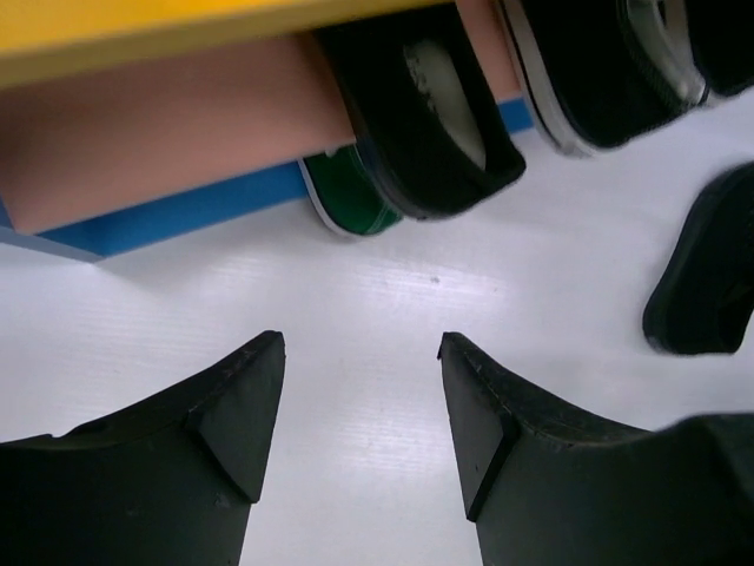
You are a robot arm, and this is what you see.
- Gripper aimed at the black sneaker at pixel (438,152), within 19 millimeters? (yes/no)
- No
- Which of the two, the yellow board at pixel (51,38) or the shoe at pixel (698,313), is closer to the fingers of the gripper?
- The yellow board
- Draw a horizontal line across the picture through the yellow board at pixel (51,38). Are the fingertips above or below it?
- Below
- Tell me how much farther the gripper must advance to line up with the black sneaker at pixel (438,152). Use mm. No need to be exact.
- About 101 millimeters
